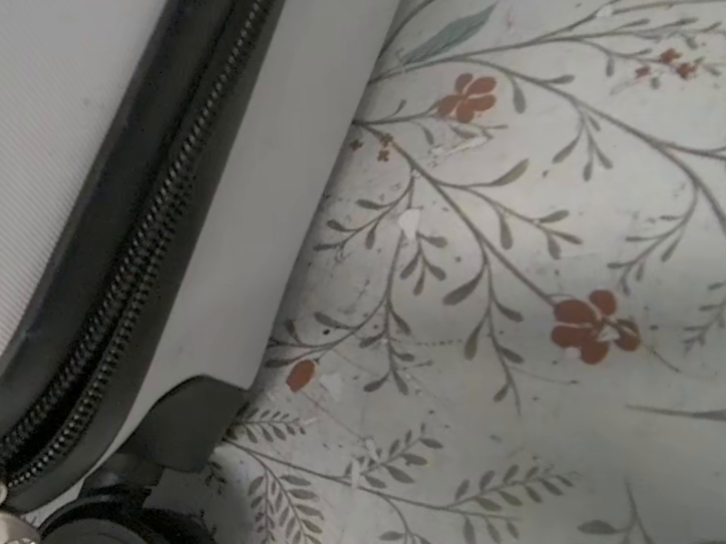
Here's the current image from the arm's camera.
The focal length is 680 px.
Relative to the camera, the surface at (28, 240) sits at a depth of 10.5 centimetres.
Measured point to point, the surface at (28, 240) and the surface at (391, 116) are 15.5 centimetres apart.
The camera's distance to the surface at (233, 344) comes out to 18.6 centimetres.
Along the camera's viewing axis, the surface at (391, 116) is 24.1 centimetres out.
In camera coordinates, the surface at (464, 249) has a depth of 22.0 centimetres.
